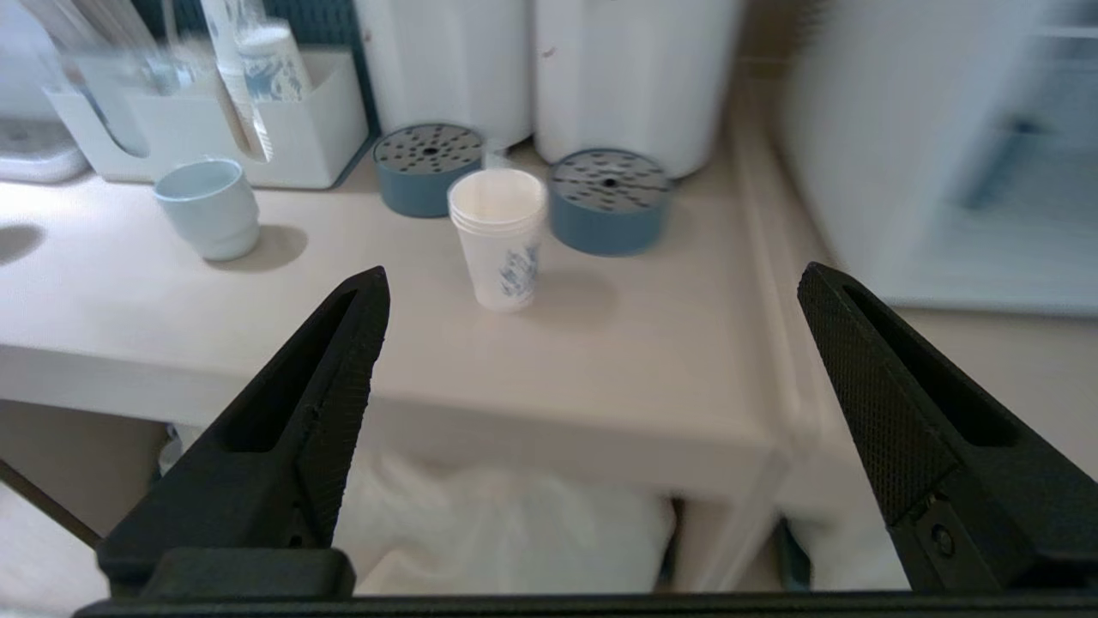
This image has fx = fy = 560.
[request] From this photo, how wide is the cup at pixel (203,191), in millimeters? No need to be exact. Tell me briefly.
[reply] Best guess: 71mm.
